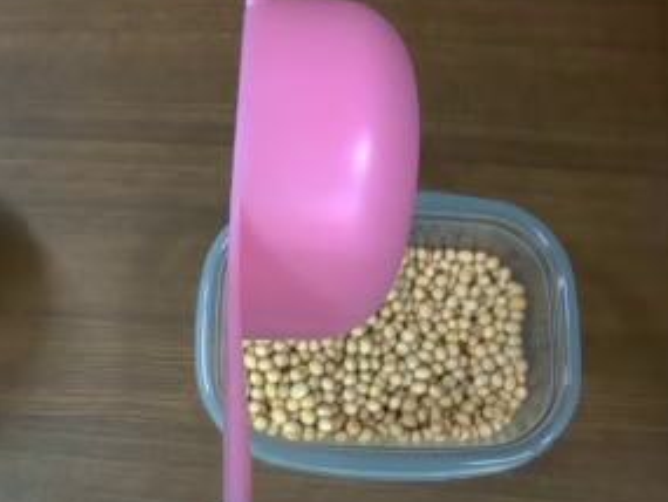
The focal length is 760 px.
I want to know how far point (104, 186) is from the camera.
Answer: 16.1 inches
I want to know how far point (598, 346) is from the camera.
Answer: 15.9 inches
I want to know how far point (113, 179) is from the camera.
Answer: 16.1 inches
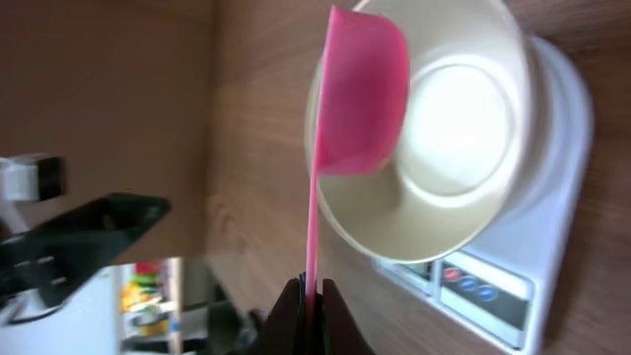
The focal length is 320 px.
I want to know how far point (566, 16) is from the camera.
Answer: 7.8 inches
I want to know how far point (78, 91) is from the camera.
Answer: 29.0 inches
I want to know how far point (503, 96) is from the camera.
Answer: 7.5 inches
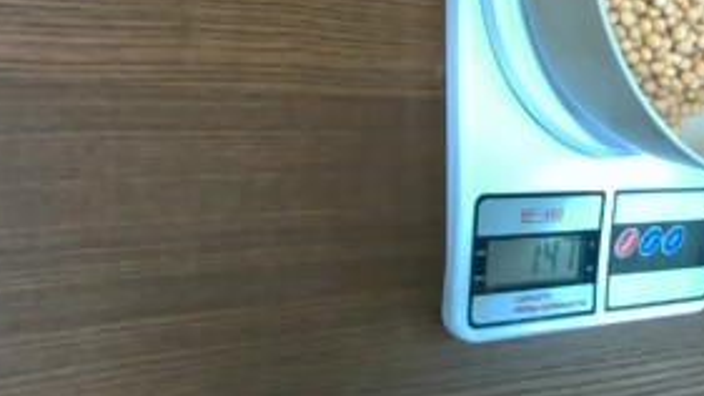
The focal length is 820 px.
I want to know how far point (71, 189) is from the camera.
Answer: 11.1 inches
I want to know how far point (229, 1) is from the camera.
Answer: 11.8 inches
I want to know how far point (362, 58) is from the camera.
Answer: 12.7 inches
